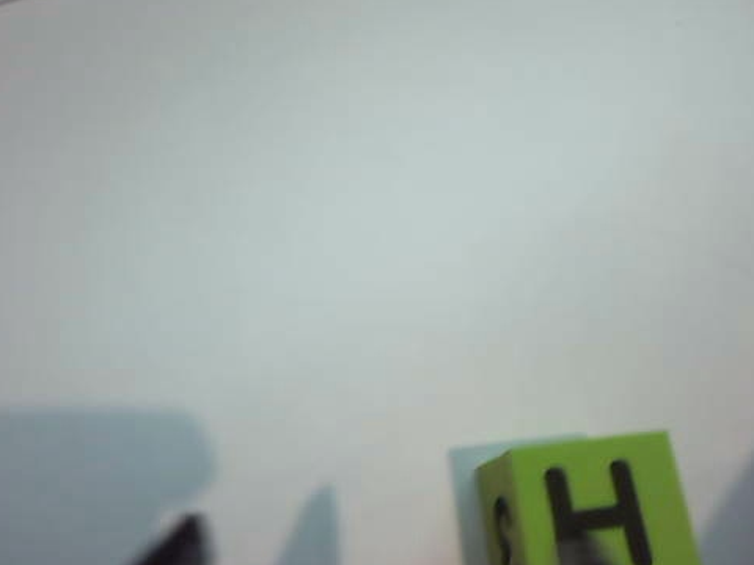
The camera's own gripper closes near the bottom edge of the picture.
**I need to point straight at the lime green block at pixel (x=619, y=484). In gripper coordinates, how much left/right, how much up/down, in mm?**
Right 57 millimetres, down 75 millimetres.

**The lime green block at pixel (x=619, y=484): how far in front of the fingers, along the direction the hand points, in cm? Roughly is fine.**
About 8 centimetres.

